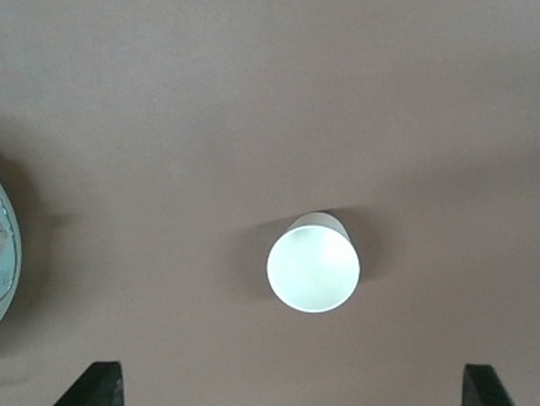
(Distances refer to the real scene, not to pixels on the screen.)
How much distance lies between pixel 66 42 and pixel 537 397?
1.908 ft

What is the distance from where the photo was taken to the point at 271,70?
0.528 metres

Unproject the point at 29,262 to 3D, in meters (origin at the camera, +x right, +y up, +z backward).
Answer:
(-0.237, -0.058, -0.600)

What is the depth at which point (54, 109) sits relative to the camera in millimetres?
559

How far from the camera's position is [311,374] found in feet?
1.962

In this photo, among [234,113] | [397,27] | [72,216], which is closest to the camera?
[397,27]

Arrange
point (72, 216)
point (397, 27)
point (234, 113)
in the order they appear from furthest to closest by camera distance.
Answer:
point (72, 216) > point (234, 113) > point (397, 27)

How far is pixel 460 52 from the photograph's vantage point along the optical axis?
505 mm

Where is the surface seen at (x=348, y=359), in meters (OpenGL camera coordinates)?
(0.082, -0.159, -0.590)

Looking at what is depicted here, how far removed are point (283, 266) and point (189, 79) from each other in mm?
195

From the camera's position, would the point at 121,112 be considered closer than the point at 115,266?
Yes

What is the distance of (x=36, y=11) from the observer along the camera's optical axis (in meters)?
0.539

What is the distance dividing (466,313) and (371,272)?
10.5 cm

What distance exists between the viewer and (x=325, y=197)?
0.552 metres

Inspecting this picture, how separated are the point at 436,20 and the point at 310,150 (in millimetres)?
166

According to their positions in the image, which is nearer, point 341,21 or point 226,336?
point 341,21

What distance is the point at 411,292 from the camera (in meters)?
0.565

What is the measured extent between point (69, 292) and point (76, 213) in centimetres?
8.3

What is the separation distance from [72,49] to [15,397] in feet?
1.205

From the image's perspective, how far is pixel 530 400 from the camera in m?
0.580

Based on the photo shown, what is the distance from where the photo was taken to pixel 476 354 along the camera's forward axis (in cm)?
57.4

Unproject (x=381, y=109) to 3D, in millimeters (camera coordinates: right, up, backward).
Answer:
(104, 87, -526)

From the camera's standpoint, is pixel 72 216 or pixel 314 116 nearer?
pixel 314 116
